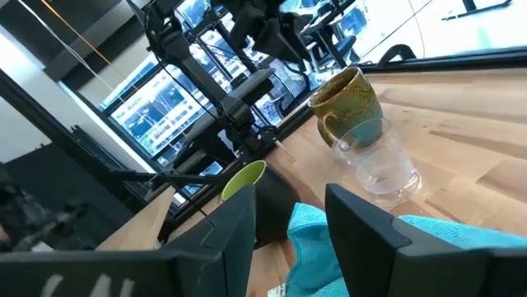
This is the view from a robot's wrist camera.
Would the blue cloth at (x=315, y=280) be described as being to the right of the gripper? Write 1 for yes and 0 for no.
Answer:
1
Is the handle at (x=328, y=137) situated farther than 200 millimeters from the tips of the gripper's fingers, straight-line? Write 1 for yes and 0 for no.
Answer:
1
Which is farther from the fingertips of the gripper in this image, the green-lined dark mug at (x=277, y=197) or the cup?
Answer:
the green-lined dark mug
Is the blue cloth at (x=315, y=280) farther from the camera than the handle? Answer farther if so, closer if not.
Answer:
closer
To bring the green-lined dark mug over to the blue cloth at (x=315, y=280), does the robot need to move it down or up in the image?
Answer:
down
